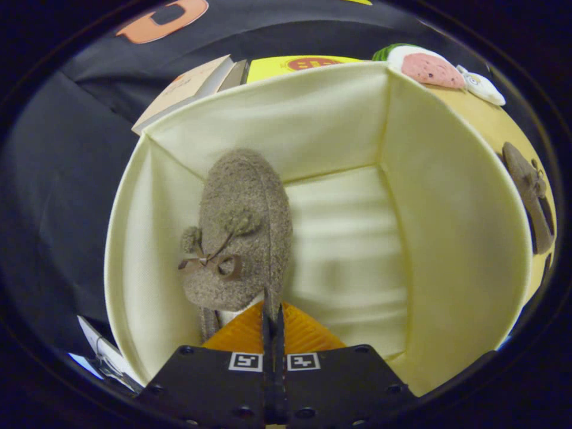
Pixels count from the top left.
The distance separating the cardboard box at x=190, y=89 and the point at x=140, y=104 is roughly 0.527m.
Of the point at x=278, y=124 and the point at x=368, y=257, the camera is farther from the point at x=368, y=257.
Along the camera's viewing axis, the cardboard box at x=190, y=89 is 0.226m out.
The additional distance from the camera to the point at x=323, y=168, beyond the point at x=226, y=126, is 0.085m.
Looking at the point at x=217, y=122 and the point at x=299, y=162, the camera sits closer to the point at x=217, y=122.
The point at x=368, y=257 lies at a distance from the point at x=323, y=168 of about 0.123m.
